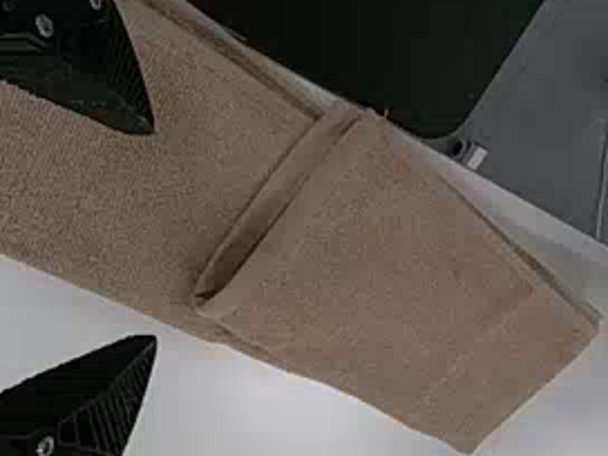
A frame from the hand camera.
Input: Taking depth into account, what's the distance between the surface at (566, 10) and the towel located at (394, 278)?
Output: 110.4 cm
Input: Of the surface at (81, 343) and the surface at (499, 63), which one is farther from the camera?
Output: the surface at (499, 63)
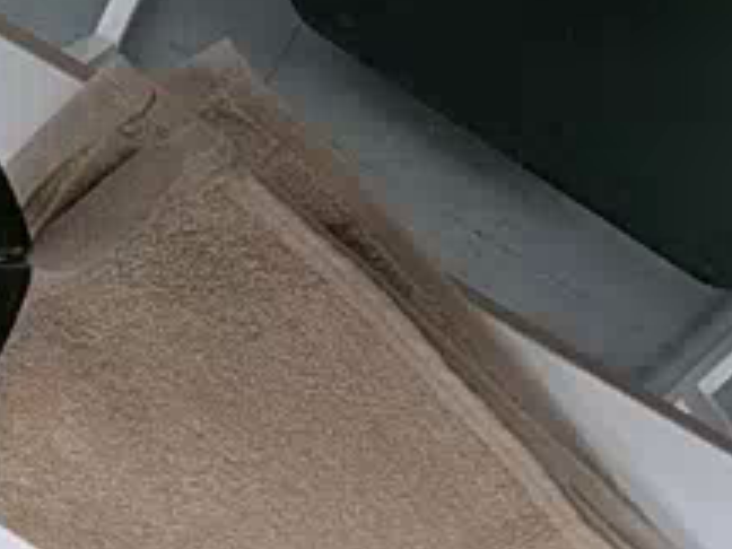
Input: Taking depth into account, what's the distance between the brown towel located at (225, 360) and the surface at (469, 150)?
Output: 85.6 cm
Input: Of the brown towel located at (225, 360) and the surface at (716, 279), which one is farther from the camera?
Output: the surface at (716, 279)
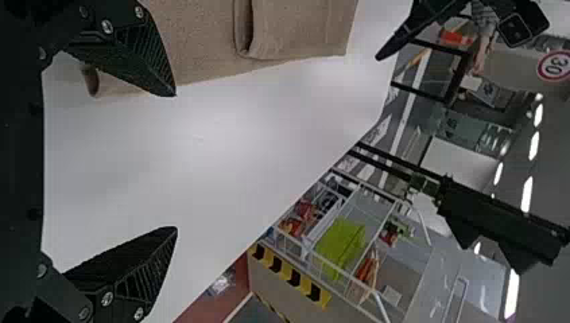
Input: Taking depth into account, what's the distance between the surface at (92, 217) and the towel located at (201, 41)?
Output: 22.6 cm
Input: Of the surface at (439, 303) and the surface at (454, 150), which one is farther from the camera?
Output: the surface at (454, 150)
